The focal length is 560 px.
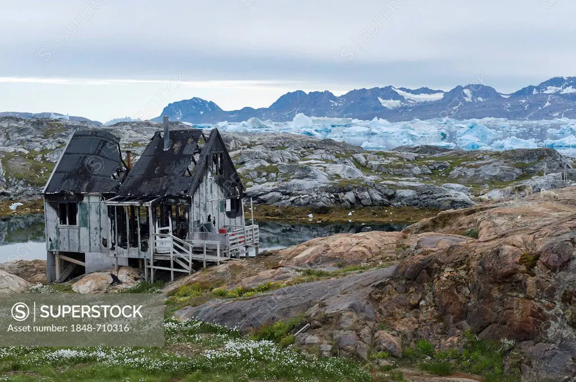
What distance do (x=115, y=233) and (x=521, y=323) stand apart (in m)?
27.7

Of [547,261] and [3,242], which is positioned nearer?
[547,261]

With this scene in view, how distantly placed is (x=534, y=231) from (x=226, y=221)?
25955mm

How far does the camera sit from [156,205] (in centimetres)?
3600

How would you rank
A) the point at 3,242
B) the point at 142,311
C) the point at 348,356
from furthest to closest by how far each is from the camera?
1. the point at 3,242
2. the point at 142,311
3. the point at 348,356

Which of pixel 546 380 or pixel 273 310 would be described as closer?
pixel 546 380

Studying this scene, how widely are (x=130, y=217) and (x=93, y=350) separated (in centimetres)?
2116

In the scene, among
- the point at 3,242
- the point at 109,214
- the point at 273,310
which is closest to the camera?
the point at 273,310

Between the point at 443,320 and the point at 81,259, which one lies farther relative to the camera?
the point at 81,259

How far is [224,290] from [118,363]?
30.6 ft

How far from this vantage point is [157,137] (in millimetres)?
40969

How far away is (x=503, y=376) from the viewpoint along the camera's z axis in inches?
602

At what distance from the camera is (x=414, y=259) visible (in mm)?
20328

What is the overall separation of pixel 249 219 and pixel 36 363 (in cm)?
5436

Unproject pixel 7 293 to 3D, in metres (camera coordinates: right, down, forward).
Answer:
(-16.09, 5.88, 32.03)

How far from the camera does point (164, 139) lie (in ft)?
133

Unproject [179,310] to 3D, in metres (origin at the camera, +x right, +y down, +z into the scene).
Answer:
(-5.00, 5.49, 25.67)

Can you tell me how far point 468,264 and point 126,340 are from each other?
42.3ft

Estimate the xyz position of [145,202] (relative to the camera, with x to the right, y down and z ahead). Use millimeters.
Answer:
(-8900, 720, 34906)

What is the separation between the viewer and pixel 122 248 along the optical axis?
36719 mm

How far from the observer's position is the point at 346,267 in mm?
27531

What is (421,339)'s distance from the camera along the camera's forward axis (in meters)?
17.8

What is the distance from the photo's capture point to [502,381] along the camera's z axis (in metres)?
15.1
